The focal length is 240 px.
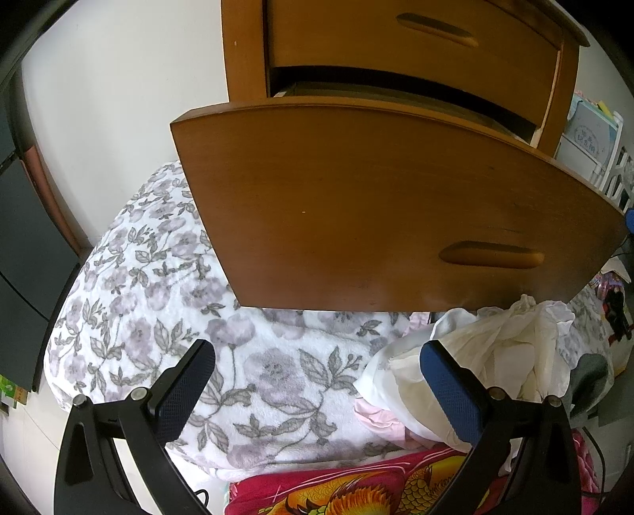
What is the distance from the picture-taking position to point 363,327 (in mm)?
301

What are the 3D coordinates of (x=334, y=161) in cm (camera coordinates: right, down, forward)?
(0.7, -4.6, 9.2)

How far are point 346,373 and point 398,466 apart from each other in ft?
0.42

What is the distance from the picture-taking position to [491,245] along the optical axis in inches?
4.96

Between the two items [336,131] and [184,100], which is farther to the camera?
[184,100]

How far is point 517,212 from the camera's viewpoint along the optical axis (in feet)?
0.33

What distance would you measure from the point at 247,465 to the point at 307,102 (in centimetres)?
30.7

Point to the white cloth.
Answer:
(487, 357)

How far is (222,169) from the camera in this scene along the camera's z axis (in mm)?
94

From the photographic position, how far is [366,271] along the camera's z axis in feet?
0.51

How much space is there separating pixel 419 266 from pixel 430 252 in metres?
0.02

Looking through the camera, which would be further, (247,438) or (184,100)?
(184,100)

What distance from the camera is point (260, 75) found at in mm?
218

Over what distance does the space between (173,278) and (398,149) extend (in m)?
0.38

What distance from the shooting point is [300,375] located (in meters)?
0.27

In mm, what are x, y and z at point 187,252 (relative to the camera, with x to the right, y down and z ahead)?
(-225, -35, 379)

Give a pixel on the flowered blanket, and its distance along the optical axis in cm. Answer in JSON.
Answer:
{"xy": [159, 285], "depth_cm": 33.7}

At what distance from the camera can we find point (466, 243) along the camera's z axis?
0.13 metres

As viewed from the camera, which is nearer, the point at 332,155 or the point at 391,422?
the point at 332,155
